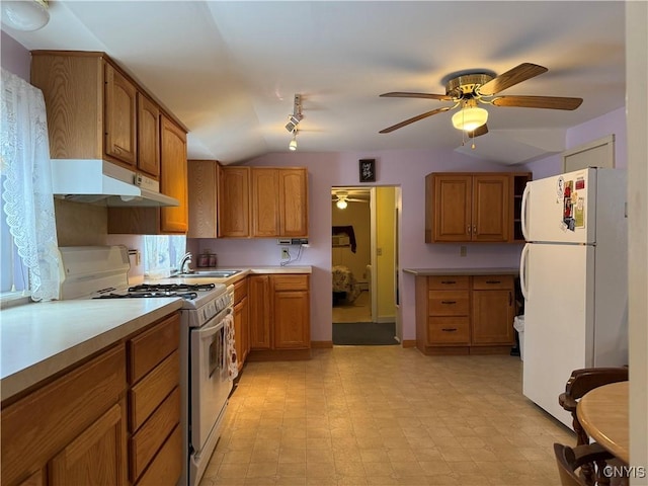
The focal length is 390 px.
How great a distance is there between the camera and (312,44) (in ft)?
6.72

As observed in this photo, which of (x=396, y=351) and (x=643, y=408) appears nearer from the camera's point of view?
(x=643, y=408)

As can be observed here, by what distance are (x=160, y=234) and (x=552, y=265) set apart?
8.62ft

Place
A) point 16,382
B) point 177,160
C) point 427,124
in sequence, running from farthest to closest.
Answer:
point 427,124 → point 177,160 → point 16,382

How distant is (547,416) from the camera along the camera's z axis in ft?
8.86

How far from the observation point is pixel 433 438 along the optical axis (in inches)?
94.7

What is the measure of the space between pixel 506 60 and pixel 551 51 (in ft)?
0.73

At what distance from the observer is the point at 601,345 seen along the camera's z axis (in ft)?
7.59

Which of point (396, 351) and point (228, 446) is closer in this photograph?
point (228, 446)

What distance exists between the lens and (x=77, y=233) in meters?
2.14

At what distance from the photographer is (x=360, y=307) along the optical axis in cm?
759

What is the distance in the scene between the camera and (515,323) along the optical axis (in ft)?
13.3

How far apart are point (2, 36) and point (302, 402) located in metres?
2.72

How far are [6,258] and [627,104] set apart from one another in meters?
2.15

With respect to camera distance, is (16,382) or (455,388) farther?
(455,388)

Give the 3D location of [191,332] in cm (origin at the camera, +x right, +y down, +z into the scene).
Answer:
(-66, 45, 196)

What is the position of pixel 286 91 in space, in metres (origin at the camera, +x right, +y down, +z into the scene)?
(-0.26, -1.05, 2.70)

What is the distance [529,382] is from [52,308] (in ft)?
9.88

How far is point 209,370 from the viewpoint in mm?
2119

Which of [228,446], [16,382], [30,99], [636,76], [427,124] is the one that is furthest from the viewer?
[427,124]

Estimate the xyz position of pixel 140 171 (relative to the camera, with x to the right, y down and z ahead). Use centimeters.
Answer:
(-104, -40, 219)

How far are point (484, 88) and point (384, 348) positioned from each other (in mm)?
3074

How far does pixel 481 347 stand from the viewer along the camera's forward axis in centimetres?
422
